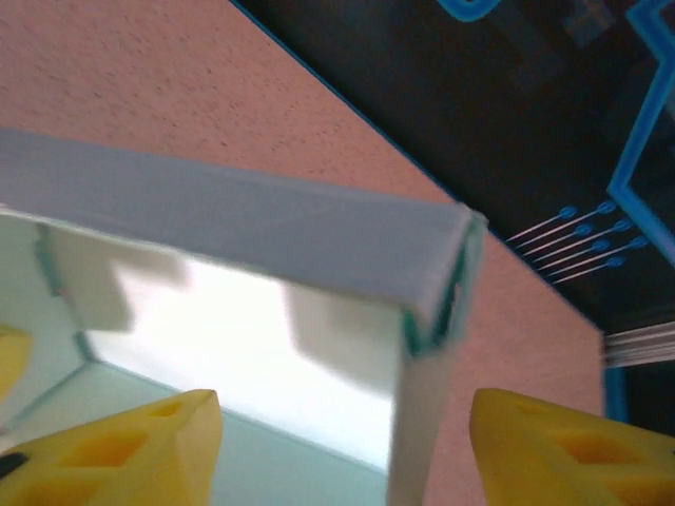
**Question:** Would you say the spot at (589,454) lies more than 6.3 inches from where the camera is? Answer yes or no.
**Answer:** no

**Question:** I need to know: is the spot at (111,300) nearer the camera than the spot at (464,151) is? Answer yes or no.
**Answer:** yes

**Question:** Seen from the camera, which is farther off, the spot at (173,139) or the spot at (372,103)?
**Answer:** The spot at (372,103) is deeper.

